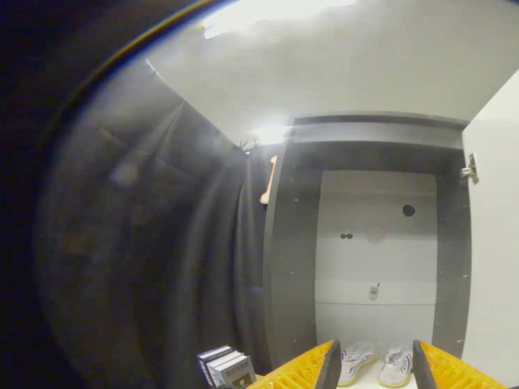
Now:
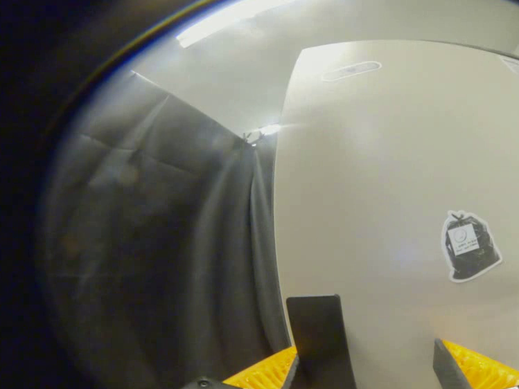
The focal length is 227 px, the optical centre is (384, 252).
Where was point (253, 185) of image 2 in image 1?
[242, 191]
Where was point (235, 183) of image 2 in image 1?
[227, 188]
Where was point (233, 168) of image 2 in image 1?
[227, 174]
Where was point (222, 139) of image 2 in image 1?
[221, 146]
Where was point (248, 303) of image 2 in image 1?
[224, 299]
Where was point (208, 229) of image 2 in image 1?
[199, 230]
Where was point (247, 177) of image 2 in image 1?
[237, 183]
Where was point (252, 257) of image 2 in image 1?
[233, 259]
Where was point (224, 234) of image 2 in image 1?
[212, 236]
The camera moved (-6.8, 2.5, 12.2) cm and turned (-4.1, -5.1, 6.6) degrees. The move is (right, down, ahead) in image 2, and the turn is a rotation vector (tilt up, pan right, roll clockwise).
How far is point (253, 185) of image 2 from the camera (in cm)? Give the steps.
Match in image 1: (242, 191)
Lens distortion: too large to triangulate
Depth ≈ 90.3 cm
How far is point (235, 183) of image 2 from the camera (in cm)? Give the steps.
Match in image 1: (227, 188)
Lens distortion: too large to triangulate
Depth ≈ 78.9 cm
